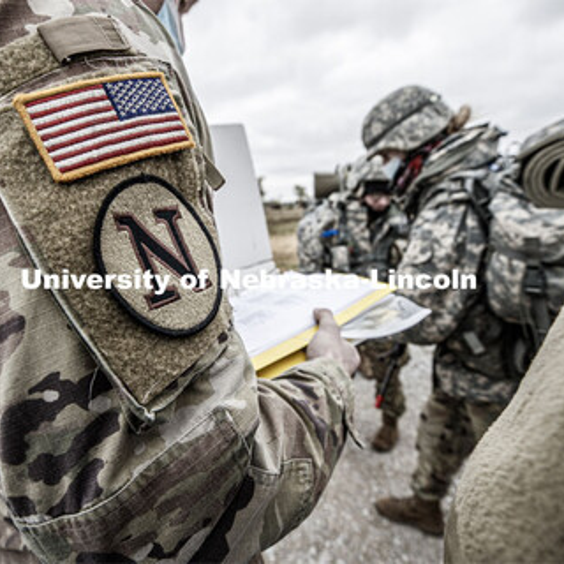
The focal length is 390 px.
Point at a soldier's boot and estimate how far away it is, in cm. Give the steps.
Pixel: (413, 513)
Opposite edges: (376, 501), (443, 524)
Size in pixels = √((443 - 376)² + (524 - 501)²) = 71 px
Physical size ≈ 24.7 cm
Distance = focal length × physical size / size in pixels = 390 × 24.7 / 71 = 135.7 cm
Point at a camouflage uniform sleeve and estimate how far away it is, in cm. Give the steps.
Pixel: (443, 256)
Opposite edges: (430, 342), (450, 182)
Size in pixels = √((450 - 430)² + (342 - 182)²) = 161 px
Physical size ≈ 48.4 cm
Distance = focal length × physical size / size in pixels = 390 × 48.4 / 161 = 117.2 cm
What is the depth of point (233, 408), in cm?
46.0
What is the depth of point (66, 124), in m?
0.424
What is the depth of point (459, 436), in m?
1.327
